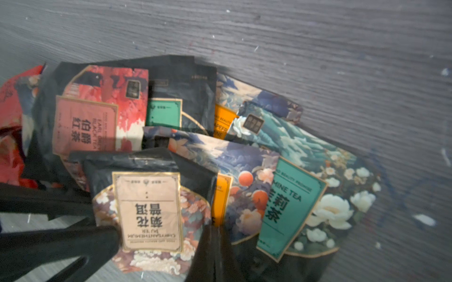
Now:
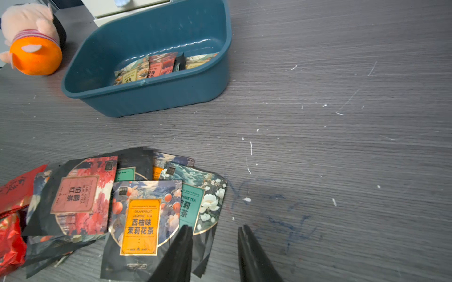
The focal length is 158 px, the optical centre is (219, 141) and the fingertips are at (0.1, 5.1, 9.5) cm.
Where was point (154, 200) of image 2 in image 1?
[218, 175]
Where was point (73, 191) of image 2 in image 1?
[79, 126]
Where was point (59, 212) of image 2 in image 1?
[65, 155]
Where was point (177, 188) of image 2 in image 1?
[266, 166]
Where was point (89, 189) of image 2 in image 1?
[103, 128]
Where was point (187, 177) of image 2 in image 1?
[288, 146]
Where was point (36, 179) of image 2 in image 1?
[18, 87]
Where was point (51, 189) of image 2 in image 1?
[45, 112]
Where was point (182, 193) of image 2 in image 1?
[275, 177]
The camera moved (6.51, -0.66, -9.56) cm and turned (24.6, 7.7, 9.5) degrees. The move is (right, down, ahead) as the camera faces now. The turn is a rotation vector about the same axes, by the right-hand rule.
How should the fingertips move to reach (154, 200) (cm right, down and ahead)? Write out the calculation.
Same point in image 1: (218, 175)
Lens distortion: small
Without the rotation = (218, 175) rotated by (-24.6, -7.7, -9.5) degrees = (207, 261)
Shift in y = 261 - 200 = 61 px
Pixels from centre = 261 - 141 = 120 px
Depth = (focal length * move down - pixels from centre * move ahead) / shift = (158 * (-0.66) - 120 * (-9.56)) / 61 = (-104.28 - (-1147.2)) / 61 = 1042.92 / 61 = 17.1 cm
Right of the camera ≈ -7.0 cm
Down from the camera ≈ 5.9 cm
From the fingertips = (right, down, depth) - fingertips = (-7.0, 5.9, 17.1) - (0.1, 5.1, 9.5) = (-7.1, 0.8, 7.6) cm
Between the fingers? no
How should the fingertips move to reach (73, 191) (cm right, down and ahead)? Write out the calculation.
Same point in image 1: (79, 126)
Lens distortion: small
Without the rotation = (79, 126) rotated by (-24.6, -7.7, -9.5) degrees = (24, 232)
Shift in x = 24 - 73 = -49 px
Pixels from centre = 24 - 219 = -195 px
Depth = (focal length * move right - pixels from centre * move ahead) / shift = (158 * 6.51 - (-195) * (-9.56)) / (-49) = (1028.58 - 1864.2) / (-49) = -835.62 / (-49) = 17.1 cm
Right of the camera ≈ -15.8 cm
Down from the camera ≈ 5.0 cm
From the fingertips = (right, down, depth) - fingertips = (-15.8, 5.0, 17.1) - (0.1, 5.1, 9.5) = (-15.9, -0.1, 7.6) cm
Between the fingers? no
